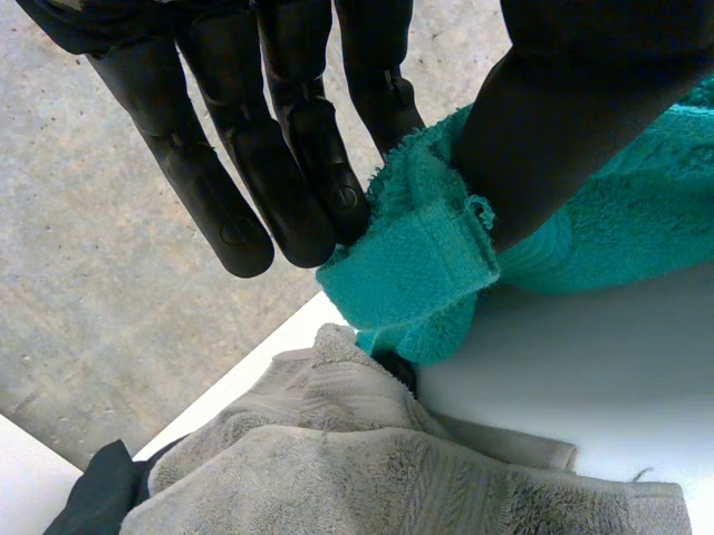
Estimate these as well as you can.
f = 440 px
[INFO] measured depth of the surface at 165,440: 54 cm.
[INFO] the surface at 104,253/the surface at 398,361 farther from lens: The surface at 104,253.
[INFO] the surface at 198,349 z-depth: 55 cm.
[INFO] the surface at 210,321 depth (from camera): 55 cm.
[INFO] sensor-to-surface at 48,201 distance: 47 cm.
[INFO] the surface at 398,361 / the surface at 165,440 distance: 39 cm.
[INFO] the surface at 23,94 depth estimate: 45 cm.
